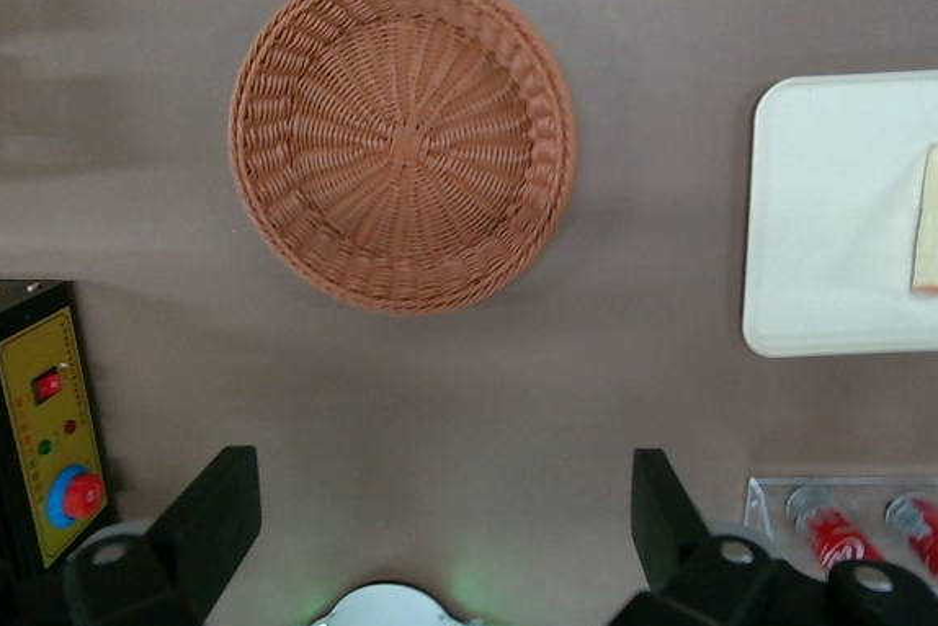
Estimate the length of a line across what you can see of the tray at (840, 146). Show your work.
Real span: about 26.9 cm
Opposite edges: (879, 74), (879, 352)
Apparent span = 352 - 74 = 278 px
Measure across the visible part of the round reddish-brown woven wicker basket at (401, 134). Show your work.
Real span: about 28.9 cm
Opposite edges: (231, 138), (574, 138)
Apparent span = 574 - 231 = 343 px
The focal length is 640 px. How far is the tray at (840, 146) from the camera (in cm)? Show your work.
Depth = focal length * real span / apparent span = 640 * 26.9 / 278 = 61.9 cm
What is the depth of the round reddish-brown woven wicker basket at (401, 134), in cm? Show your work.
Depth = focal length * real span / apparent span = 640 * 28.9 / 343 = 53.9 cm
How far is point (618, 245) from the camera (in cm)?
60.8
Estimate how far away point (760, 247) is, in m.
0.602
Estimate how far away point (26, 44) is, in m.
0.571
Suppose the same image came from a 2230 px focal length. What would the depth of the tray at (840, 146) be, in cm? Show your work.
Depth = focal length * real span / apparent span = 2230 * 26.9 / 278 = 215.8 cm
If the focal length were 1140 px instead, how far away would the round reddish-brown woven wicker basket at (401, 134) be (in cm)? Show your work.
Depth = focal length * real span / apparent span = 1140 * 28.9 / 343 = 96.1 cm
